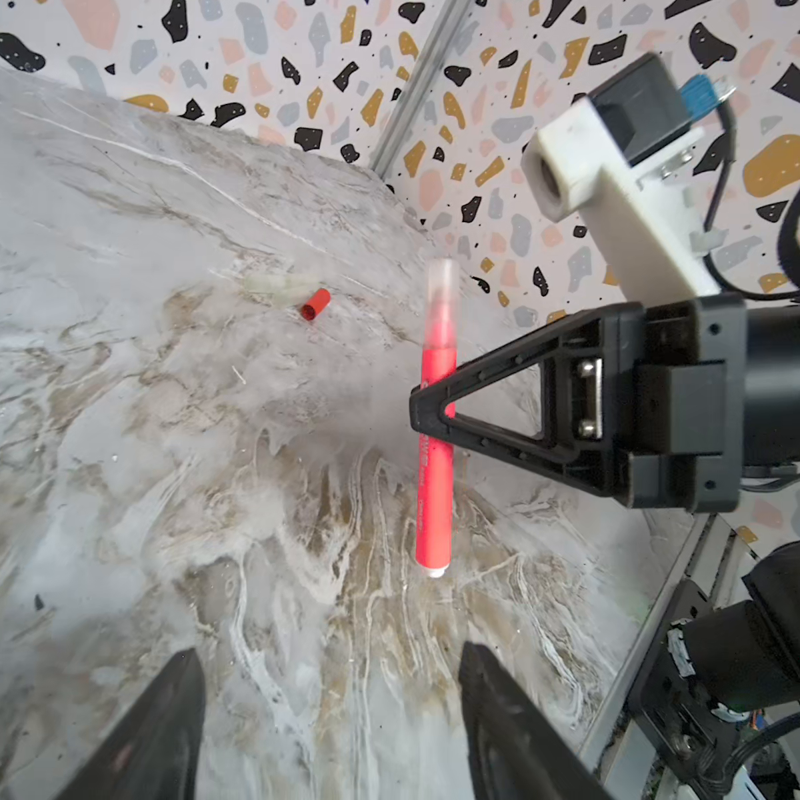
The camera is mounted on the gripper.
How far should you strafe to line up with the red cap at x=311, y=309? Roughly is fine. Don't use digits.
two centimetres left
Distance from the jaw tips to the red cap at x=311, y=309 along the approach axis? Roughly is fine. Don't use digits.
thirty-five centimetres
